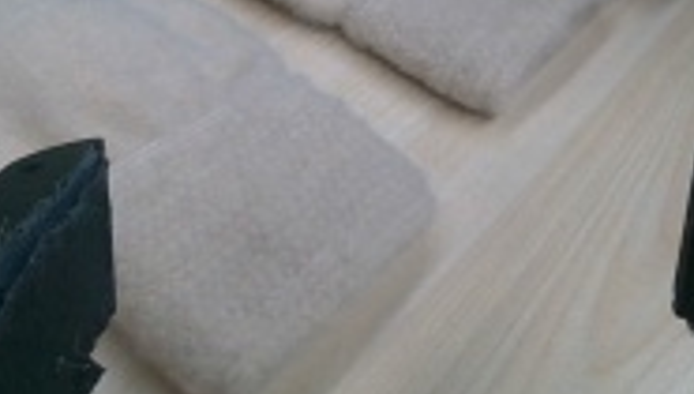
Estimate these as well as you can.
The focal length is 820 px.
Out of pixel (564,39) and pixel (129,309), which is closer in?
pixel (129,309)
Pixel (13,204) is it farther from camera than pixel (204,223)?
no
Pixel (654,35) closer than pixel (482,369)?
no
Please verify whether the lens is less than 10 centimetres from pixel (13,373).
yes
